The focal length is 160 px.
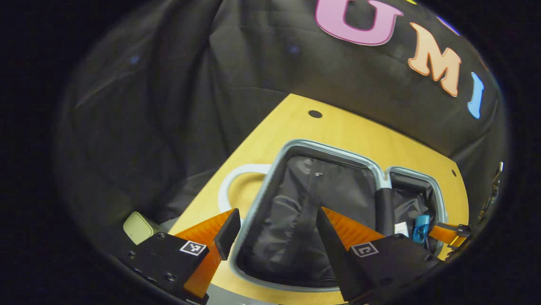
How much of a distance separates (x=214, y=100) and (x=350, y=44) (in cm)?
62.8

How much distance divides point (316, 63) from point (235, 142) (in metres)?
0.618

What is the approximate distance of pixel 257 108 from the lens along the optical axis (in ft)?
2.286

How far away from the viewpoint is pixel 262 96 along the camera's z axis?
0.641m

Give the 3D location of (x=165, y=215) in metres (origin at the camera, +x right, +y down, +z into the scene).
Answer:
(-0.578, 0.388, 0.619)

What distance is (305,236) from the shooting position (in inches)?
8.01

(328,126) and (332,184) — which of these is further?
(328,126)

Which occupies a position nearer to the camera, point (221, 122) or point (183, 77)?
point (183, 77)

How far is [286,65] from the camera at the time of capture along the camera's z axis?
0.495 meters

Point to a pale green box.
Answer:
(138, 227)

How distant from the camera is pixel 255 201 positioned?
214 mm

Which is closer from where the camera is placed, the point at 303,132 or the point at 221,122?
the point at 303,132

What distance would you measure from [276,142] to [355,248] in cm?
35.0

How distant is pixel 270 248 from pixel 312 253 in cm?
6.6

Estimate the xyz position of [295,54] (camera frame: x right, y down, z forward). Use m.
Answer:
(0.086, -0.409, 0.449)

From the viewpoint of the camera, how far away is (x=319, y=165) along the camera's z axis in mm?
309

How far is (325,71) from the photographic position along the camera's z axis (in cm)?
46.4

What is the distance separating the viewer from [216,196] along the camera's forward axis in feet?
0.893
